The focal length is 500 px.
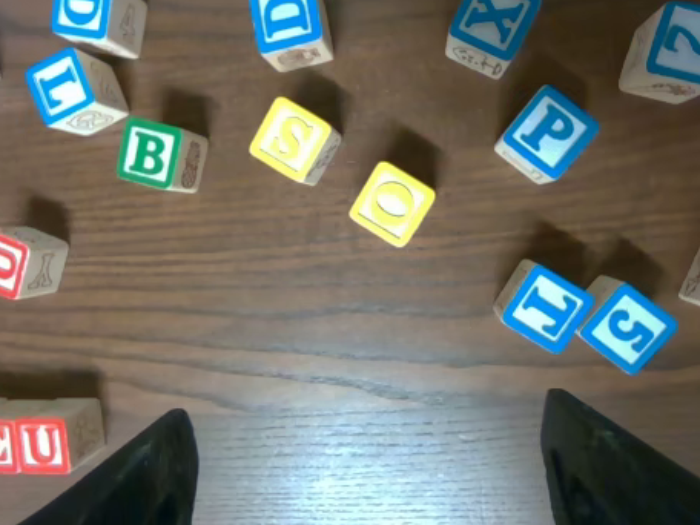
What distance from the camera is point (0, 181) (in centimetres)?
28.7

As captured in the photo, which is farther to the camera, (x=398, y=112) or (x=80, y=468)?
(x=80, y=468)

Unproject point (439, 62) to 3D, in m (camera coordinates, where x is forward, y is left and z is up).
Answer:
(0.243, -0.044, 0.098)

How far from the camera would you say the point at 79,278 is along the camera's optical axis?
284mm

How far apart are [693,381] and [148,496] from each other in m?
0.255

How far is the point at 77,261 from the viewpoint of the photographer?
0.930ft

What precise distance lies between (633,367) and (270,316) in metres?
0.174

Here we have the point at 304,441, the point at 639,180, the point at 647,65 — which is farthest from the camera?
the point at 304,441

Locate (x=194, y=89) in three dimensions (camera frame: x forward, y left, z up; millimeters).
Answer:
(264, 83, 92)

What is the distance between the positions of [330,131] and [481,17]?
80mm

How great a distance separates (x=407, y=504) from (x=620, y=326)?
14.3 centimetres

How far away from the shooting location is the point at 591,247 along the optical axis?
23.9 centimetres

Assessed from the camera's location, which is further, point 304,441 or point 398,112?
point 304,441

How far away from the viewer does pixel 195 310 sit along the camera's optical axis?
10.82 inches

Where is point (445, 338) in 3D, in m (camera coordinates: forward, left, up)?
(0.254, -0.049, -0.039)

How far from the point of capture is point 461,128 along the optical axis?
0.244 meters

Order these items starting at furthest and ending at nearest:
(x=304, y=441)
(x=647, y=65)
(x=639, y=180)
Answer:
1. (x=304, y=441)
2. (x=639, y=180)
3. (x=647, y=65)

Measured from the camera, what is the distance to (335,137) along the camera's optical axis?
23.9cm

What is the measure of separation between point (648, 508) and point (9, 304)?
332 millimetres

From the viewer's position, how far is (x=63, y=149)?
27.9 centimetres

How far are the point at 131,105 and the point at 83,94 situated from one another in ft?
0.100

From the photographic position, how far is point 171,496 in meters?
0.083

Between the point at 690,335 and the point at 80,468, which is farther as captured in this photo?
the point at 80,468
